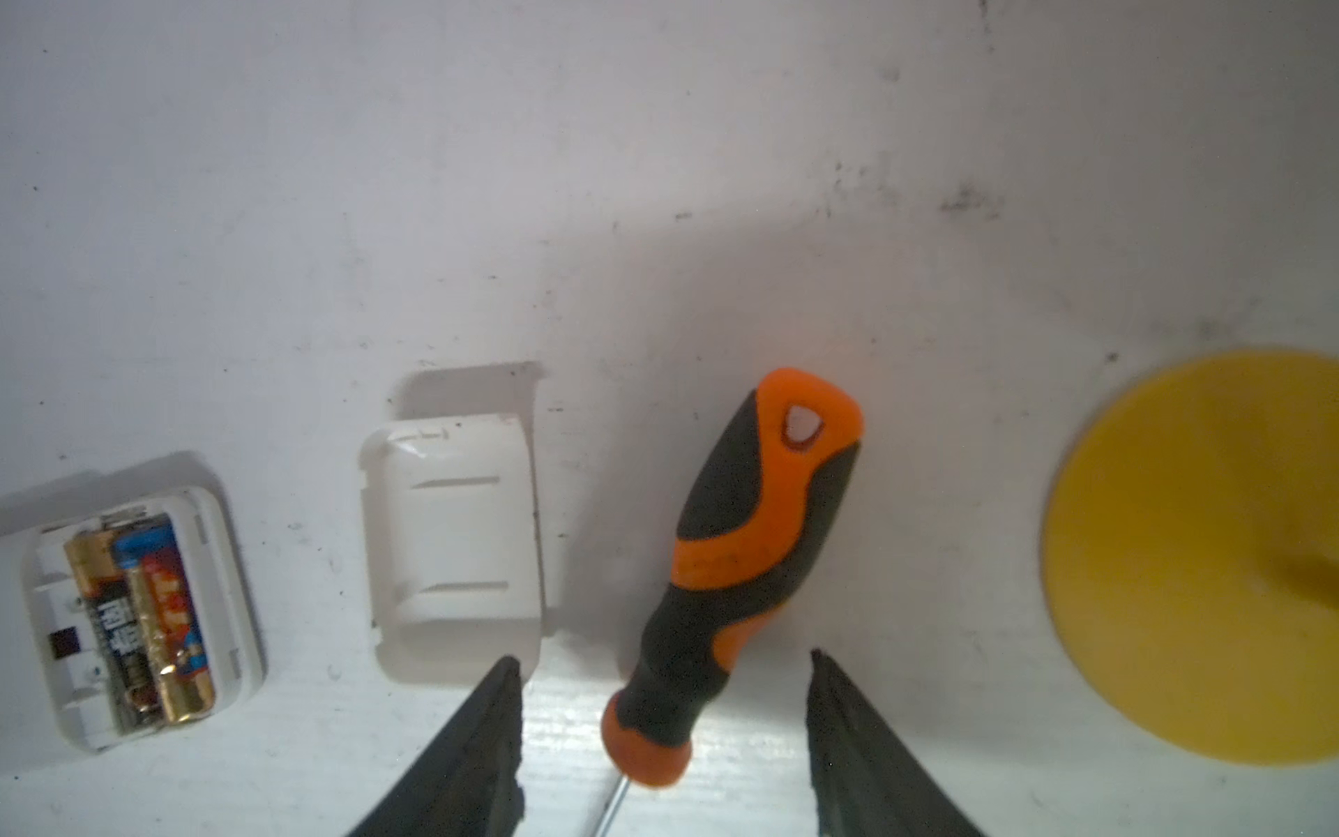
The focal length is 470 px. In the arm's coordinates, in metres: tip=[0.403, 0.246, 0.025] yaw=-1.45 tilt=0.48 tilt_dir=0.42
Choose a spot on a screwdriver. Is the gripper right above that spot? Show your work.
Screwdriver: pixel (764, 498)
Going straight down, the gripper lands at: (662, 680)
Gap right in the picture ~ 0.019 m
Gap up in the picture ~ 0.036 m
Picture right, in the arm's axes = (cos(yaw), sin(yaw)) = (cos(-1.45), sin(-1.45)) = (0.121, -0.993)
Picture up, in the arm's axes = (-sin(yaw), cos(yaw)) = (0.993, 0.121)
Move = gap right * picture right + gap up * picture up = 0.019 * (0.121, -0.993) + 0.036 * (0.993, 0.121) = (0.038, -0.015) m
Target = tip + move = (0.403, 0.246) + (0.038, -0.015) = (0.441, 0.231) m
Length of the move = sqrt(0.038**2 + (-0.015)**2) = 0.041 m
Lined up (within 0.02 m)? 0.041 >= 0.02, so no
